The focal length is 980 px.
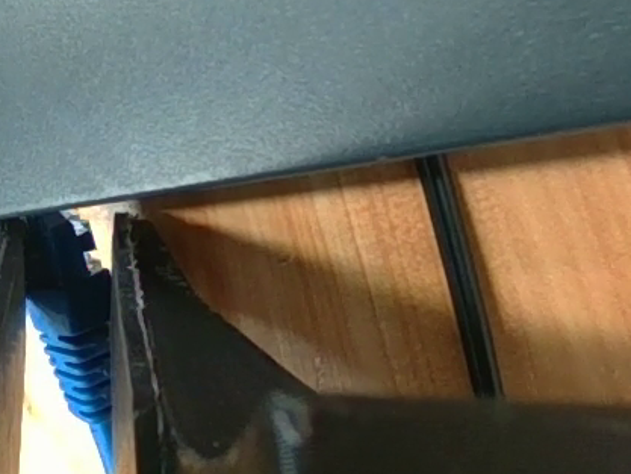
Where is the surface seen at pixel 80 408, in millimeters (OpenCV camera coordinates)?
(-36, 26, 149)

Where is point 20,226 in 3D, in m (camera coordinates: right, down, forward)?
(-0.041, -0.001, 0.133)

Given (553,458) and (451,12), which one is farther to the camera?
(451,12)

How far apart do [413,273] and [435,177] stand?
0.01m

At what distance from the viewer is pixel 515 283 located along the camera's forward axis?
11.2 centimetres

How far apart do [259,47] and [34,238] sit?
6.4 cm

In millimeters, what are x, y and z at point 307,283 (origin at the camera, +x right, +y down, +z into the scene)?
(-2, 6, 132)

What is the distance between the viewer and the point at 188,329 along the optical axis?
0.10 m

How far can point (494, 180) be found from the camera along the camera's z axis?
4.33 inches

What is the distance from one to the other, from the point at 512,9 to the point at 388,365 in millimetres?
64

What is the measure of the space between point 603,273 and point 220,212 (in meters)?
0.05

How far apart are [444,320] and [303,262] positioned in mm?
20

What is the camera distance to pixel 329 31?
0.08 m

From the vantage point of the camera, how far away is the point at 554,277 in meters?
0.11

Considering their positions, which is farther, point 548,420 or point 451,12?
point 451,12

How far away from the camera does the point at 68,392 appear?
147 mm

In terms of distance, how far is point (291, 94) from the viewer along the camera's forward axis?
88 mm

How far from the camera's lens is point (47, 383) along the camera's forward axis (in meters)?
0.18

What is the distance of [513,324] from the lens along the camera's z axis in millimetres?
115
